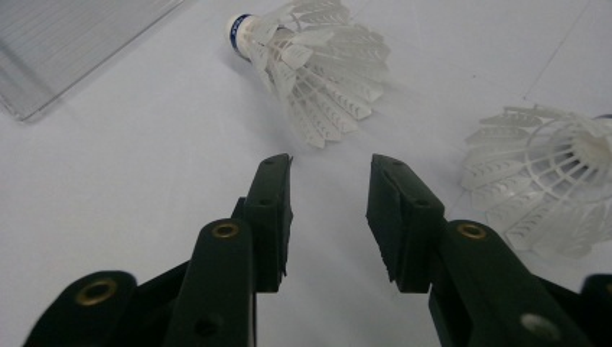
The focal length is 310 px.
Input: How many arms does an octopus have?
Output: An octopus has eight arms.
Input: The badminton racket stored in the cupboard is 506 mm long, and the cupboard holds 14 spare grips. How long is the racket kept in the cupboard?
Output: 506 mm
Input: Which is further off, the spot at pixel (432, 207) or the spot at pixel (448, 96)? Answer in a sentence.
Output: The more distant is the spot at pixel (448, 96).
Input: Could you figure out which of the shuttlecock near (318, 68) and the spot at pixel (559, 237) is farther away? Tell me briefly.
Output: the shuttlecock near (318, 68)
Input: How far away from the viewer does the spot at pixel (233, 239) sit (mm)? Tell me briefly.
Output: Roughly 69 mm.
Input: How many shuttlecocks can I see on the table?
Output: There are two shuttlecocks.
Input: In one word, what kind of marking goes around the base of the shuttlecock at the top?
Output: Band
Input: Check whether the distance from the camera to the spot at pixel (367, 18) is below 400 mm.
Output: Yes
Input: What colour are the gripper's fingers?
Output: The gripper's fingers are black.
